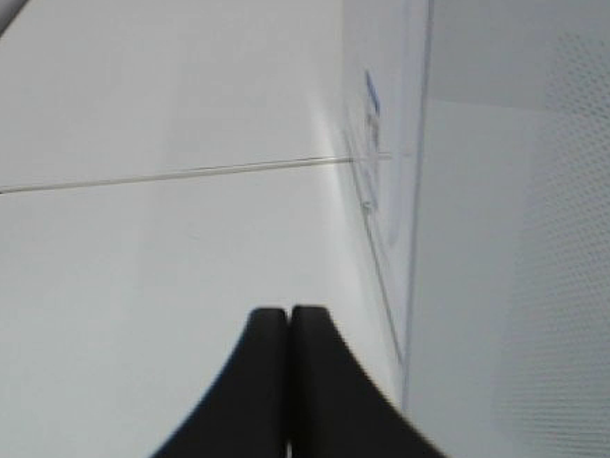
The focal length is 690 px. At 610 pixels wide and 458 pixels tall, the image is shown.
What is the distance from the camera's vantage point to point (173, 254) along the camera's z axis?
0.468m

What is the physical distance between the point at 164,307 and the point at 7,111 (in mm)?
346

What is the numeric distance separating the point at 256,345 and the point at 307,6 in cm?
75.2

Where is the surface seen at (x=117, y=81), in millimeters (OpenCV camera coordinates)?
(-191, -150, 689)

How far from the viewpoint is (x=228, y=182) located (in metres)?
0.535

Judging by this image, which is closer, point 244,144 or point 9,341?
point 9,341

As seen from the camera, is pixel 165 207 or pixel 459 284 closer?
pixel 459 284

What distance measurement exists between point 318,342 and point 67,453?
28.9 centimetres

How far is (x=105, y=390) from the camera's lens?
380 millimetres

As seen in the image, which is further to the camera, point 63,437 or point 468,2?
point 63,437

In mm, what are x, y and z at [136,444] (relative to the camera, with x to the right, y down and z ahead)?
(-84, 106, 351)

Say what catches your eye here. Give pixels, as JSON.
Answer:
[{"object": "microwave door", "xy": [568, 222]}]

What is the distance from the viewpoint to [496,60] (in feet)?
0.622

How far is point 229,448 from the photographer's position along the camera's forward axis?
0.077 m

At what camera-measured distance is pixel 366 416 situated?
0.277ft

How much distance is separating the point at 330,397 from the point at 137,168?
0.496 m

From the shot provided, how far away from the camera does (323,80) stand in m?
0.653

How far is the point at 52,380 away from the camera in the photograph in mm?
388
